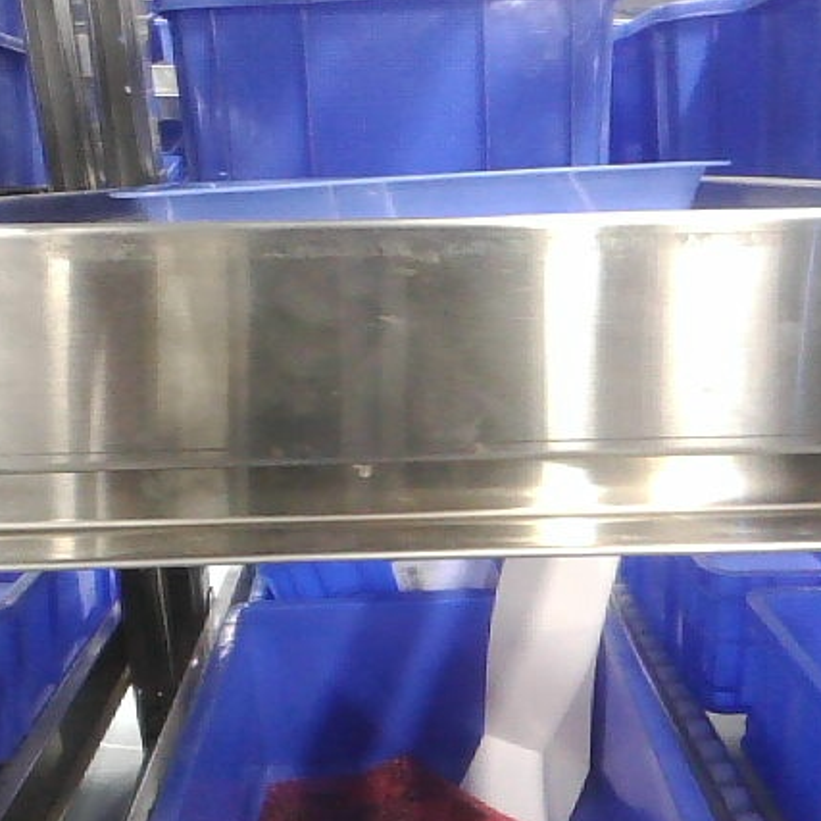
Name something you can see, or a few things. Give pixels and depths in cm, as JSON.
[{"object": "blue plastic tray", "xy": [639, 183], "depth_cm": 50.0}, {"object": "blue crate", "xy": [704, 598], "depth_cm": 99.3}]
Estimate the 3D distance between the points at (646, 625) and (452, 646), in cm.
39.3
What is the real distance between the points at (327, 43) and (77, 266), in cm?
53.4
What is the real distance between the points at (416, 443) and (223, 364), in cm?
5.9
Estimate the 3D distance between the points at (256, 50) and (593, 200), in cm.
35.2
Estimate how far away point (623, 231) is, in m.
0.26
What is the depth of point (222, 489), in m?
0.30
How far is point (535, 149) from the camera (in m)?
0.74
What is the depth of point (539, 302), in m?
0.26
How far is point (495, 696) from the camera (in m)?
0.89
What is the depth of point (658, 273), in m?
0.26
